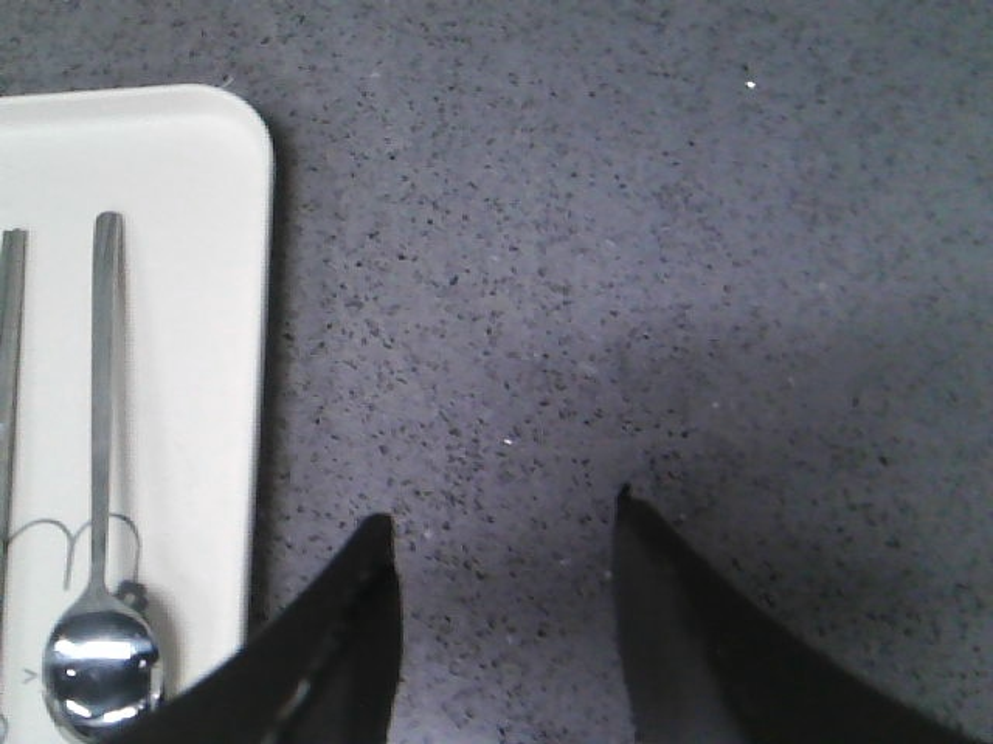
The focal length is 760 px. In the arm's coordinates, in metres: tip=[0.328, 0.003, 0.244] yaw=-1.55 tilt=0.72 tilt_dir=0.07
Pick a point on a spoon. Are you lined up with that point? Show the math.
Spoon: at (101, 667)
Where the gripper would land if lowered straight down: (531, 604)
Gap right in the image ≈ -0.128 m
Gap up in the image ≈ -0.015 m
Image right, in the arm's axes = (cos(yaw), sin(yaw)) = (cos(-1.55), sin(-1.55)) = (0.021, -1.000)
Image up, in the arm's axes = (-sin(yaw), cos(yaw)) = (1.000, 0.021)
Move = gap right × image right + gap up × image up = -0.128 × (0.021, -1.000) + (-0.015) × (1.000, 0.021) = (-0.018, 0.128) m
Goal = tip + move = (0.328, 0.003) + (-0.018, 0.128) = (0.310, 0.131) m
Length of the move = √((-0.018)² + 0.128²) = 0.129 m
Lined up (within 0.02 m)? 0.129 ≥ 0.02, so no
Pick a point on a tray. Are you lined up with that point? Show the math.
Tray: at (177, 155)
Where the gripper would land if lowered straight down: (531, 604)
Gap right in the image ≈ -0.128 m
Gap up in the image ≈ 0.165 m
Image right, in the arm's axes = (cos(yaw), sin(yaw)) = (cos(-1.55), sin(-1.55)) = (0.021, -1.000)
Image up, in the arm's axes = (-sin(yaw), cos(yaw)) = (1.000, 0.021)
Move = gap right × image right + gap up × image up = -0.128 × (0.021, -1.000) + 0.165 × (1.000, 0.021) = (0.162, 0.131) m
Goal = tip + move = (0.328, 0.003) + (0.162, 0.131) = (0.490, 0.134) m
Length of the move = √(0.162² + 0.131²) = 0.208 m
Lined up (within 0.02 m)? 0.208 ≥ 0.02, so no
